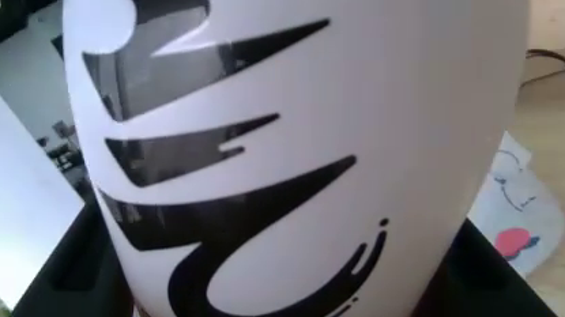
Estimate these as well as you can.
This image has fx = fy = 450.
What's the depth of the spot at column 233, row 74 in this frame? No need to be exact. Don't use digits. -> Six centimetres
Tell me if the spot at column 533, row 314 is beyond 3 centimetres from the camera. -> Yes
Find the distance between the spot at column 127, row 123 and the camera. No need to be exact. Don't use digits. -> Six centimetres
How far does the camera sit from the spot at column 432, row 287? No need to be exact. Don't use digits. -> Nine centimetres
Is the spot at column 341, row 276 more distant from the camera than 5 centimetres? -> Yes
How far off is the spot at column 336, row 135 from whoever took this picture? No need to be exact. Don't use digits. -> Six centimetres
